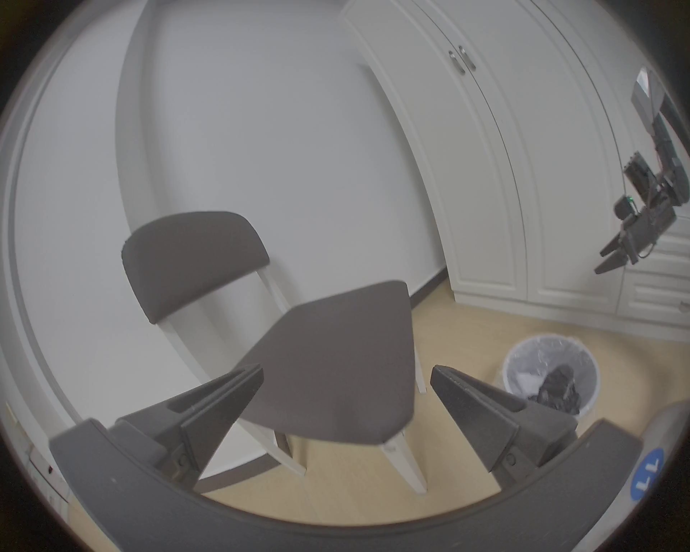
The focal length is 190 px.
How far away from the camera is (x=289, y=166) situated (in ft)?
2.27

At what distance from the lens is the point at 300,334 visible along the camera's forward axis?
38.6cm

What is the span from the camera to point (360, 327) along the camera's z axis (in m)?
0.33

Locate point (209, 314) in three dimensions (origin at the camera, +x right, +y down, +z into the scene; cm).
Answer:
(-50.0, 13.8, 58.5)

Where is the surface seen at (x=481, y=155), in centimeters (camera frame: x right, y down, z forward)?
(50.6, -45.1, 51.0)

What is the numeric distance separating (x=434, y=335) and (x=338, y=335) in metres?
0.67

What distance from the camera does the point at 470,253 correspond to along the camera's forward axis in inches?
29.67

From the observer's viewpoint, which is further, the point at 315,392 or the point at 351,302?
the point at 351,302

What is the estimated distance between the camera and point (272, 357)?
336mm

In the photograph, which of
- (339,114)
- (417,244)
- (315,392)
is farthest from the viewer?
(417,244)

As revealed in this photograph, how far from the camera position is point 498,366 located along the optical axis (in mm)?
505

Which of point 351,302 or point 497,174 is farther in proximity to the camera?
point 497,174

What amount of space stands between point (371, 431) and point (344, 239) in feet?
2.49

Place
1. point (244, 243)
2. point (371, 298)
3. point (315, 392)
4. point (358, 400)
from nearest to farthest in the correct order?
1. point (358, 400)
2. point (315, 392)
3. point (371, 298)
4. point (244, 243)

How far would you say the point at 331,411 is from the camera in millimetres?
183

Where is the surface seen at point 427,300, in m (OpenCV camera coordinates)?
(0.522, 0.148, 1.112)

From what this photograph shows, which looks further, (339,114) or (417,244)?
(417,244)

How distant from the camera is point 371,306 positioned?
387mm

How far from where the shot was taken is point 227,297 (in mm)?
619

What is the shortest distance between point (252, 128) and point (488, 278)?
48.22 inches

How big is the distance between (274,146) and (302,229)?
383 mm

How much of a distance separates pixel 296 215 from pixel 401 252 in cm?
60.0

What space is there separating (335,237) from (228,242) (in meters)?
0.47
